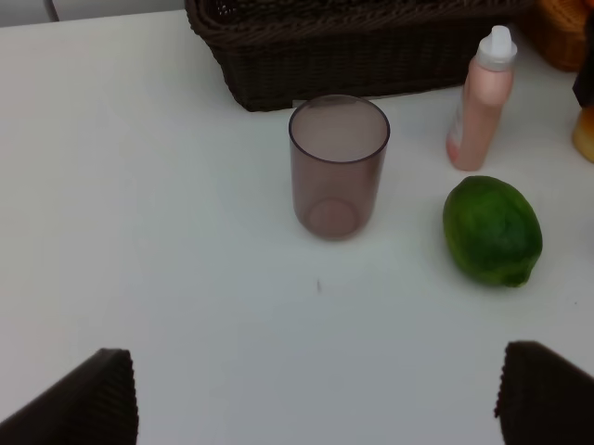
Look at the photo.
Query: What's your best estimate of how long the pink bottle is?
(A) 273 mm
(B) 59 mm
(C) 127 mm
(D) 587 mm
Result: C
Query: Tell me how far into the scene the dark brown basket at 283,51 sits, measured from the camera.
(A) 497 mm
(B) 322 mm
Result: A
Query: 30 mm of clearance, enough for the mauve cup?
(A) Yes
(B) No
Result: B
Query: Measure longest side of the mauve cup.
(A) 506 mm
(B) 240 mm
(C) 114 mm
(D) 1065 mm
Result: C
